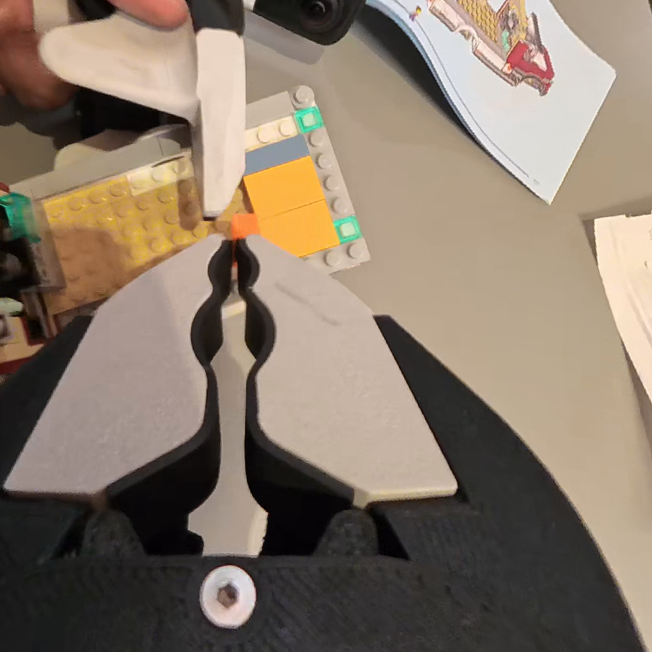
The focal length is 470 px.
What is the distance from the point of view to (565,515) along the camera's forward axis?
0.071m

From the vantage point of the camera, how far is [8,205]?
0.395 ft

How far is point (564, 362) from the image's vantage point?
0.986 ft

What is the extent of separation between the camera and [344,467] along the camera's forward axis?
7.2 cm

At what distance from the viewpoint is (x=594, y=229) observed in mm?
317

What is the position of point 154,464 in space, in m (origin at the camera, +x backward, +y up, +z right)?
(-0.067, -0.019, -0.025)

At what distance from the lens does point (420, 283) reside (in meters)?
0.269

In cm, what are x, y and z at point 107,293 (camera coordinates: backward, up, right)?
(-14.1, 1.1, -7.1)

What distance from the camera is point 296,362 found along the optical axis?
86 mm

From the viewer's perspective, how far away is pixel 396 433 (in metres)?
0.077

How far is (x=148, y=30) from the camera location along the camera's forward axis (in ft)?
0.423

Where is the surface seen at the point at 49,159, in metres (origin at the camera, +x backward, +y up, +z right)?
(-0.195, 0.079, -0.131)

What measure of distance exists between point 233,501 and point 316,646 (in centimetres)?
17.6
